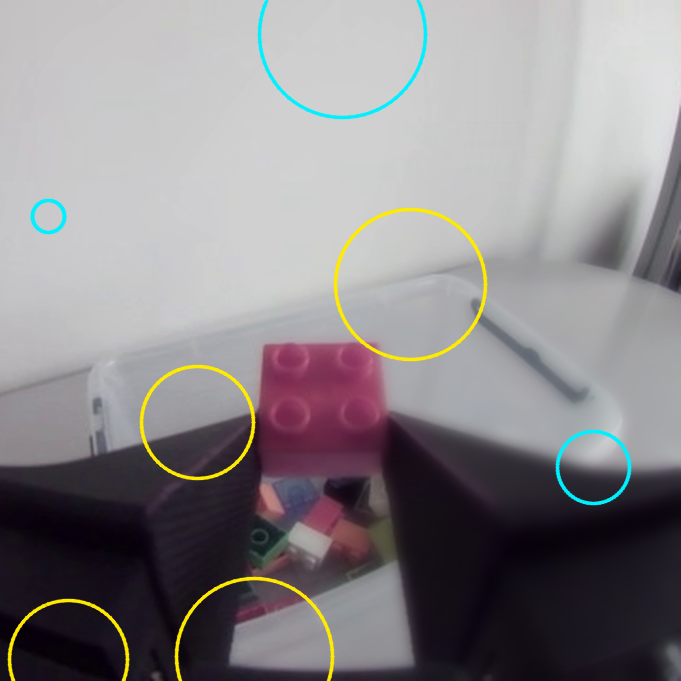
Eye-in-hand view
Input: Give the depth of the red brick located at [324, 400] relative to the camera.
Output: ~103mm.
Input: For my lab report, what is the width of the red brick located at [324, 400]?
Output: ~31mm.
